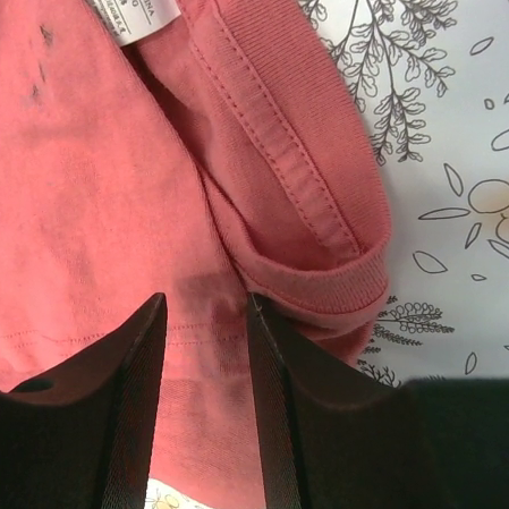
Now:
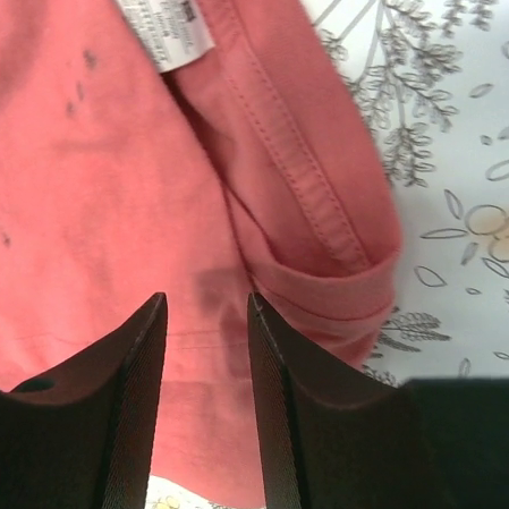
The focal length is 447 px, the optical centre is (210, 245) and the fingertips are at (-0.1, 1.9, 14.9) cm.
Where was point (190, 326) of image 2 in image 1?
[175, 321]
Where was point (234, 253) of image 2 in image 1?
[214, 242]
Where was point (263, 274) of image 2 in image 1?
[247, 265]
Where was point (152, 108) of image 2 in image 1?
[116, 86]
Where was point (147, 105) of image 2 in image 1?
[111, 83]
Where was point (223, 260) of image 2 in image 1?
[205, 249]
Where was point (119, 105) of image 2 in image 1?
[83, 85]
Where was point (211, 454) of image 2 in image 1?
[201, 454]
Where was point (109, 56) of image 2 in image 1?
[65, 29]
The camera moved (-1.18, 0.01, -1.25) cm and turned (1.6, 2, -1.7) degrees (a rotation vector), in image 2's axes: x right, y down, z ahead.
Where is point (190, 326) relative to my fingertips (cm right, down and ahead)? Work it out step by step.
In image 1: (175, 321)
Lens distortion: small
Corrected for the turn = (175, 321) rotated by (-1.6, -2, 1.7) degrees = (157, 333)
Parallax in x = 157 - 190 = -33 px
Pixels from centre = 157 - 210 = -53 px
Depth = (focal length · move right - pixels from centre · move ahead) / parallax = (447 · (-1.18) - (-53) · (-1.25)) / (-33) = (-527.46 - 66.25) / (-33) = -593.71 / (-33) = 18.0 cm
Right of the camera = (x - centre x) · depth / focal length = (190 - 210) · 18.0 / 447 = -0.8 cm
Down from the camera = (y - centre y) · depth / focal length = (326 - 245) · 18.0 / 447 = 3.3 cm
From the fingertips = (right, down, depth) - fingertips = (-0.8, 3.3, 18.0) - (-0.1, 1.9, 14.9) = (-0.7, 1.4, 3.1) cm
Between the fingers? no
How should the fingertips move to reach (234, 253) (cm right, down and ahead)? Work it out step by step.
In image 1: (214, 242)
Lens distortion: small
Corrected for the turn = (214, 242) rotated by (-1.6, -2, 1.7) degrees = (198, 254)
Parallax in x = 198 - 234 = -36 px
Pixels from centre = 198 - 210 = -12 px
Depth = (focal length · move right - pixels from centre · move ahead) / parallax = (447 · (-1.18) - (-12) · (-1.25)) / (-36) = (-527.46 - 15) / (-36) = -542.46 / (-36) = 15.1 cm
Right of the camera = (x - centre x) · depth / focal length = (234 - 210) · 15.1 / 447 = 0.8 cm
Down from the camera = (y - centre y) · depth / focal length = (253 - 245) · 15.1 / 447 = 0.3 cm
From the fingertips = (right, down, depth) - fingertips = (0.8, 0.3, 15.1) - (-0.1, 1.9, 14.9) = (0.9, -1.6, 0.2) cm
Between the fingers? maybe
